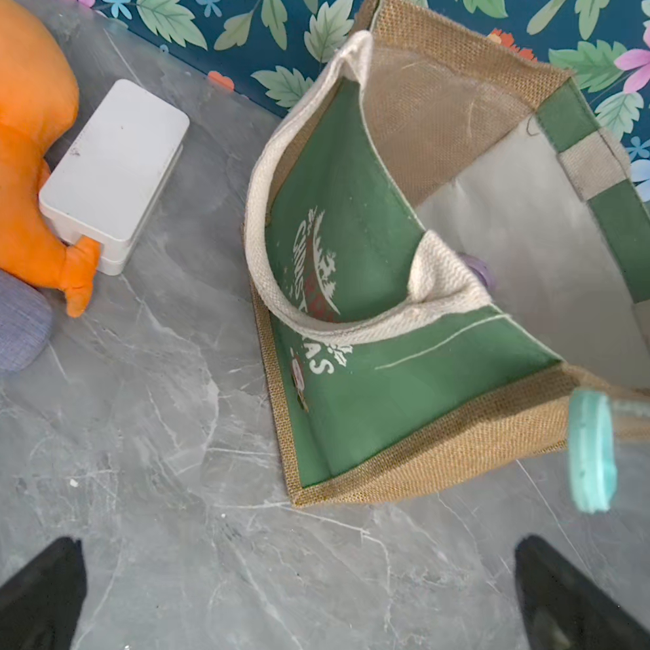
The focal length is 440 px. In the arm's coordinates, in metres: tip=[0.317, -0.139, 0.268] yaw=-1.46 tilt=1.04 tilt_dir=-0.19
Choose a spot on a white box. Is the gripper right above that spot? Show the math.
White box: pixel (98, 196)
Where the gripper would land: (134, 560)
Gap right in the image ≈ -0.073 m
Gap up in the image ≈ 0.222 m
Image right, in the arm's axes = (cos(yaw), sin(yaw)) = (cos(-1.46), sin(-1.46)) = (0.111, -0.994)
Image up, in the arm's axes = (-sin(yaw), cos(yaw)) = (0.994, 0.111)
Move = gap right * image right + gap up * image up = -0.073 * (0.111, -0.994) + 0.222 * (0.994, 0.111) = (0.213, 0.097) m
New position = tip + move = (0.317, -0.139) + (0.213, 0.097) = (0.530, -0.042) m
Distance to move = sqrt(0.213^2 + 0.097^2) = 0.234 m
Lined up (within 0.02 m)? 0.234 >= 0.02, so no
